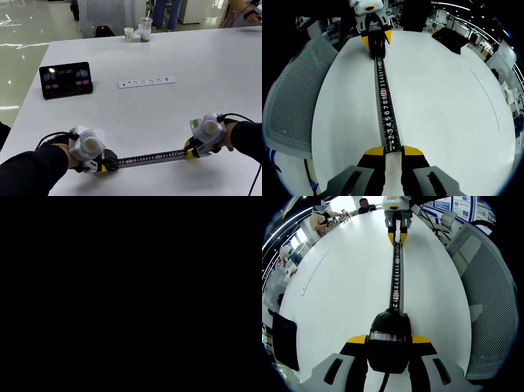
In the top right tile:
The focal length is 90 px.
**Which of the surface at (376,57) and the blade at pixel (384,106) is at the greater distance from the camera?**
surface at (376,57)

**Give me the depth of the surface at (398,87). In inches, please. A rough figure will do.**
7

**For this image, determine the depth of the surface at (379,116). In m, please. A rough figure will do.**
0.15

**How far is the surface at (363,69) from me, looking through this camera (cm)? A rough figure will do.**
21

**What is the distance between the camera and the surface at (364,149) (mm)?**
123

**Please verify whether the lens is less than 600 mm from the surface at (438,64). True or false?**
true

